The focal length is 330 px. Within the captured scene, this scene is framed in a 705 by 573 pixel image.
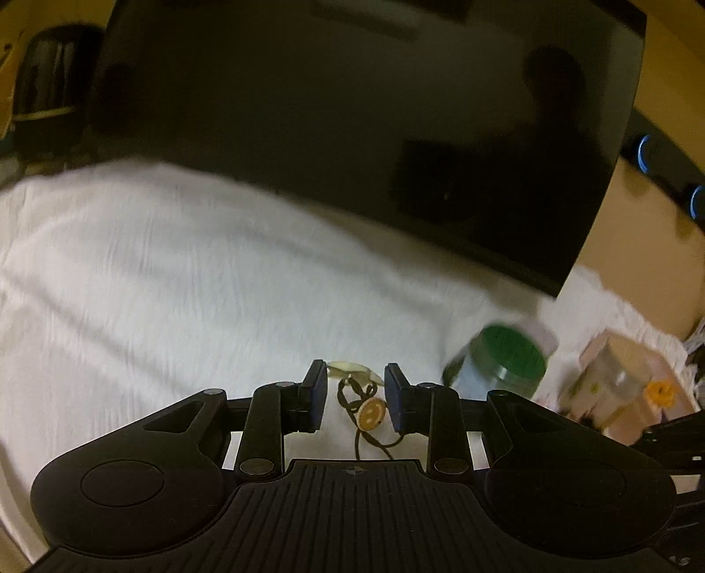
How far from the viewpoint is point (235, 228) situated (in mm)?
304

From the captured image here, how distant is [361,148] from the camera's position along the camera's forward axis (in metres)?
0.312

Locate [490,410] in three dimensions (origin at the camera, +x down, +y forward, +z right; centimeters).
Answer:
(3.3, 8.1, 3.6)

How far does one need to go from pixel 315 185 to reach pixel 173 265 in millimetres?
169

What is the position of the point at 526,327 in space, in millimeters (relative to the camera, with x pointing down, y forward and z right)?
(42, 333, 189)

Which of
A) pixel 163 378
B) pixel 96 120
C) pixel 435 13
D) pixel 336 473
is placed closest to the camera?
pixel 336 473

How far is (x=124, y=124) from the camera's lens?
32.7 cm

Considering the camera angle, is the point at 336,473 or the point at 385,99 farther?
the point at 385,99

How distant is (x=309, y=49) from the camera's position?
27.0 centimetres

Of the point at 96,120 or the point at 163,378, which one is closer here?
the point at 163,378

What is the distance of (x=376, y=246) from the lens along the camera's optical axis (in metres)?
0.384

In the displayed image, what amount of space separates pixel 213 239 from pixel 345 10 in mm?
267

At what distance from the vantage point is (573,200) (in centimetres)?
28.8

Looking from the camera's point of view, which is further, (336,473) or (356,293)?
(356,293)

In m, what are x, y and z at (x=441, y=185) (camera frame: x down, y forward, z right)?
(-0.105, 0.314, 0.085)

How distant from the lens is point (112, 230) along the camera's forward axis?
0.831 ft

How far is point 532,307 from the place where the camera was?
40.0cm

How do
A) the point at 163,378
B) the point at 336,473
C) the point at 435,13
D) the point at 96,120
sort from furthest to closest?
the point at 96,120 → the point at 435,13 → the point at 163,378 → the point at 336,473

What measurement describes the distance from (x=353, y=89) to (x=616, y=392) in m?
0.396

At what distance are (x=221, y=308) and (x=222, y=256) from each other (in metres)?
0.058

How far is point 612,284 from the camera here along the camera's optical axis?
0.447 metres

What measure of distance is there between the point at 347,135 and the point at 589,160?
258mm

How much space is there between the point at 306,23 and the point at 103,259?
11.97 inches
